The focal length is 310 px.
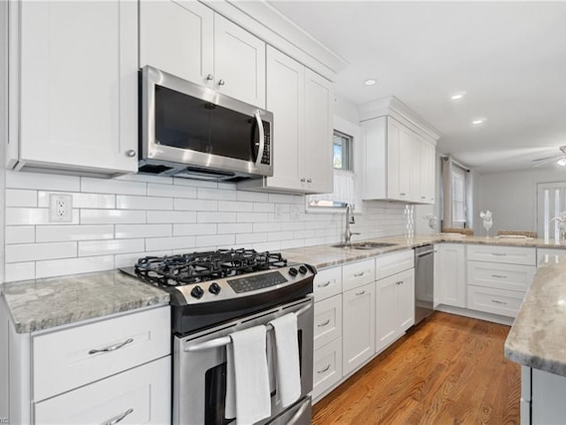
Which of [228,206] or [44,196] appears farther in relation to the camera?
[228,206]

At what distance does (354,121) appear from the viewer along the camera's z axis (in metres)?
3.42

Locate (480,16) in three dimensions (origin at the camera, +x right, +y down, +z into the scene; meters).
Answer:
(1.27, -1.25, 1.91)

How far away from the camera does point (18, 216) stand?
1314 millimetres

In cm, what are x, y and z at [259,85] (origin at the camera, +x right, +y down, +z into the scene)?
(-14, -79, 191)

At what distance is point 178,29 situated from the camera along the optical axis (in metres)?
1.50

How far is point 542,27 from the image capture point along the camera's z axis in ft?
6.61

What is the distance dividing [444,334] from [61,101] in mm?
3577

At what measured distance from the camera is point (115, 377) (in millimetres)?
1009

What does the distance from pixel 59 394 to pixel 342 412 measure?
1.59 metres

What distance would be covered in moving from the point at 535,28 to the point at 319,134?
1.61 m

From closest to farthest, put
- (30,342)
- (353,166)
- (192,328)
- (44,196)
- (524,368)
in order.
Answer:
(524,368)
(30,342)
(192,328)
(44,196)
(353,166)

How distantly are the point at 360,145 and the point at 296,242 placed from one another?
1554 millimetres

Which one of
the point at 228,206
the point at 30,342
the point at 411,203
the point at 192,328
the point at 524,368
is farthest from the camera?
the point at 411,203

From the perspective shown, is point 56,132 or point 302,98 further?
point 302,98

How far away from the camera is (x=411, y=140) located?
3.85 metres

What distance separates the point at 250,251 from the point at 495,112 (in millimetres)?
3558

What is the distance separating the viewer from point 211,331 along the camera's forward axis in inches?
46.9

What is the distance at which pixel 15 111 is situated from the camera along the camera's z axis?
3.62 feet

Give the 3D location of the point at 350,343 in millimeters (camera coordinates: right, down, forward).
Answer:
(480, 930, 2157)

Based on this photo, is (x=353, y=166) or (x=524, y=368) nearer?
(x=524, y=368)

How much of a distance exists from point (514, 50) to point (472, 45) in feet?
1.21

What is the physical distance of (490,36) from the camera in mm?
2118
